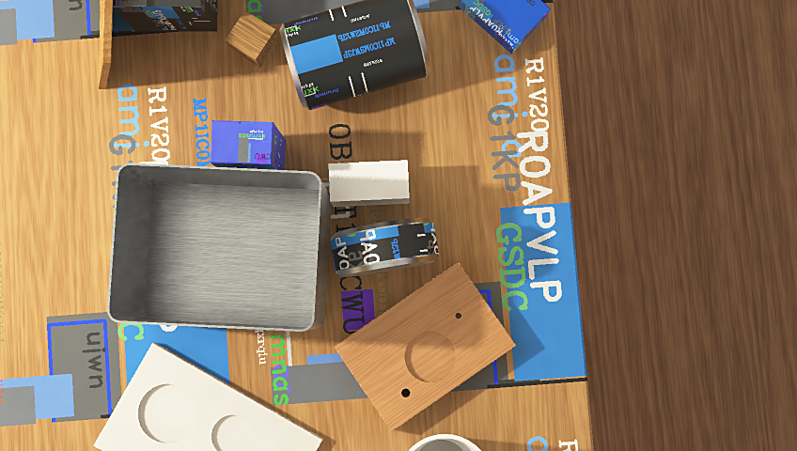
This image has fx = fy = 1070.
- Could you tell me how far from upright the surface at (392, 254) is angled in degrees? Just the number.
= 83
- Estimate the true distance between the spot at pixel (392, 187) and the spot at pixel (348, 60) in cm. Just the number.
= 10.8
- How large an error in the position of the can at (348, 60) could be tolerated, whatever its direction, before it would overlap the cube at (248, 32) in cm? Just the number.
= 0.6
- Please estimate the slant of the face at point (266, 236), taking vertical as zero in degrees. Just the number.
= 90
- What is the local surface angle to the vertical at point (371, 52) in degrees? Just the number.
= 68
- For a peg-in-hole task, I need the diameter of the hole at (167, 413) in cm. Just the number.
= 4.9
